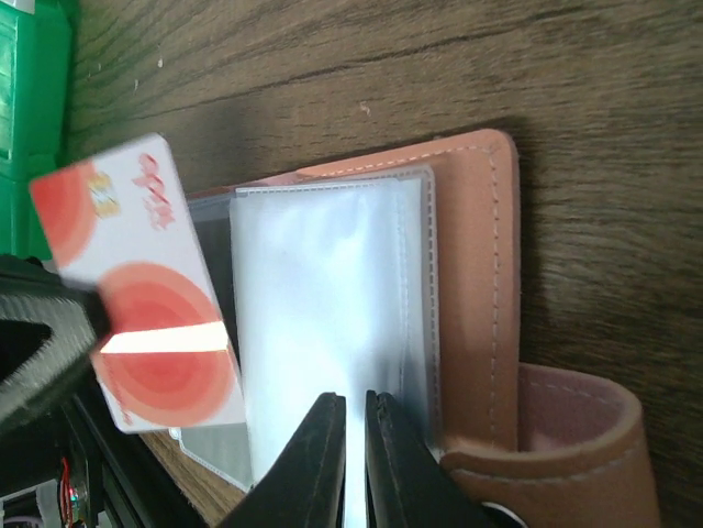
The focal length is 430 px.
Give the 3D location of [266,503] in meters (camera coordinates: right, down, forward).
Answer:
(-0.011, 0.030, 0.054)

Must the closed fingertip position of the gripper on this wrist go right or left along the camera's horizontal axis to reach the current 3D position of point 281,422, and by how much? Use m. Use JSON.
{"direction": "left", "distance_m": 0.020}

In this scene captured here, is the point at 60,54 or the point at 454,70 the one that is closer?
the point at 454,70

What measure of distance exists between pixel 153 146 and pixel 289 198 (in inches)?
1.59

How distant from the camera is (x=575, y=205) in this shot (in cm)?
6.8

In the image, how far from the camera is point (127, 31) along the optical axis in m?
0.214

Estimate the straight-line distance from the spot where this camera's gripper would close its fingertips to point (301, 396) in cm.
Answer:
2.3

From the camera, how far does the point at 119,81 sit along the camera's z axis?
0.230m

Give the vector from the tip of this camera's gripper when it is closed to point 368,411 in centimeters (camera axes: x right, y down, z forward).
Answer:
(0.2, -0.6, -1.2)

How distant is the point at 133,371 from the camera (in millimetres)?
135

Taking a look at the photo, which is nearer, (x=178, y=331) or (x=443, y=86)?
(x=443, y=86)

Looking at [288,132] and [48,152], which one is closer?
[288,132]

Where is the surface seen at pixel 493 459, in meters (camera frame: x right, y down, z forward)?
(0.021, 0.029, 0.062)

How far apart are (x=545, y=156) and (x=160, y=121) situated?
17.4cm

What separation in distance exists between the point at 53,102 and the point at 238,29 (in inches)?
9.81

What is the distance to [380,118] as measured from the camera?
3.81 inches

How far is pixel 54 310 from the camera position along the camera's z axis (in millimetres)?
129

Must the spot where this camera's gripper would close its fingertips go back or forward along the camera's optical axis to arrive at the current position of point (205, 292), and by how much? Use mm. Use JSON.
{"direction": "forward", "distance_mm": 27}

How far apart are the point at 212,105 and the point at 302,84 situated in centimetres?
5.4

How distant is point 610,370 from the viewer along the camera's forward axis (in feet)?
0.218

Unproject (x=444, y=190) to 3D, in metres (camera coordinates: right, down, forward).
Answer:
(0.018, -0.014, 0.082)

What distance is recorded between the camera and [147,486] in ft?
0.852

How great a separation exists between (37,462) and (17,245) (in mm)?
184

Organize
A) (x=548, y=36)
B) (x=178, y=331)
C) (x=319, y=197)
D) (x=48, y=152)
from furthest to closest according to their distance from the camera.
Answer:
(x=48, y=152), (x=178, y=331), (x=319, y=197), (x=548, y=36)

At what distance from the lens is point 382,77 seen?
9.5 cm

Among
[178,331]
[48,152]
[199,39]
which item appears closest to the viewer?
[178,331]
